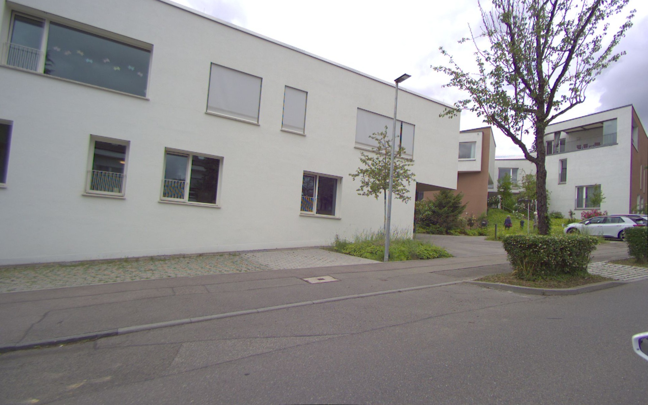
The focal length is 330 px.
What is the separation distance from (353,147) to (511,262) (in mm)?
9702

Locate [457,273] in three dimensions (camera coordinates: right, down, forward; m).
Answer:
(3.33, 1.67, 8.47)

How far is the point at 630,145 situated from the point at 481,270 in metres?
35.3

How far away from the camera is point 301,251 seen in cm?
1221

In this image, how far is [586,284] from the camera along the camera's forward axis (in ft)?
23.4

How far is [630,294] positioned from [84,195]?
1439cm

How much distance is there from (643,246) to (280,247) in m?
12.5

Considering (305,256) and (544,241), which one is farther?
(305,256)

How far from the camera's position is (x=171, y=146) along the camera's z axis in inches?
480

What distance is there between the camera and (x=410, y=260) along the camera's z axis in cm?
1046

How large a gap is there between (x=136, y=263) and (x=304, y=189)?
9985 millimetres

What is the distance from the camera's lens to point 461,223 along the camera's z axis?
2663cm

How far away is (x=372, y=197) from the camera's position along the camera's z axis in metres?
16.6

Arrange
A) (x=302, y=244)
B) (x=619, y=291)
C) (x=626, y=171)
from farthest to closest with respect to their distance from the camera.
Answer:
(x=626, y=171)
(x=302, y=244)
(x=619, y=291)

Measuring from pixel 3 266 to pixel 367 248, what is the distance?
10514 millimetres

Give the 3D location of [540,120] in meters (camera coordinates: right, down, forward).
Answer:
(5.09, -1.91, 7.89)

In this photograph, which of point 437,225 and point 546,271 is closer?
point 546,271

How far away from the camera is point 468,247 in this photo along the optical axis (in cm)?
1439

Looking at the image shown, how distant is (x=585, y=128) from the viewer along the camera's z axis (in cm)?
3709

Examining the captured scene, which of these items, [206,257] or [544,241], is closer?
[544,241]

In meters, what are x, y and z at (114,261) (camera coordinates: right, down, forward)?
(-6.17, 1.58, 9.67)

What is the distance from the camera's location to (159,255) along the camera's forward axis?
36.7 feet

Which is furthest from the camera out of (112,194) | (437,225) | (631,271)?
(437,225)
